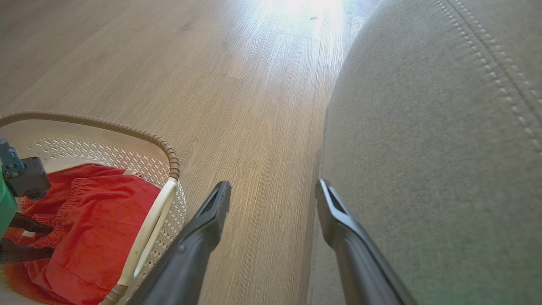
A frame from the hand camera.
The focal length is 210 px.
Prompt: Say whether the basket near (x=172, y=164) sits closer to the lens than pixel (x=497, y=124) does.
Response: No

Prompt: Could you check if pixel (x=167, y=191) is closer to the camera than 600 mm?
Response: Yes

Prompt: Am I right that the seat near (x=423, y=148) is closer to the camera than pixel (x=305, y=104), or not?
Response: Yes

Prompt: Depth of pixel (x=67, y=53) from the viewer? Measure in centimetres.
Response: 61.9 cm

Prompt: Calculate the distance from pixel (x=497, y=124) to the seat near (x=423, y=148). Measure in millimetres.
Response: 34 mm

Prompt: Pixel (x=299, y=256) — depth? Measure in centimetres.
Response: 35.8 cm

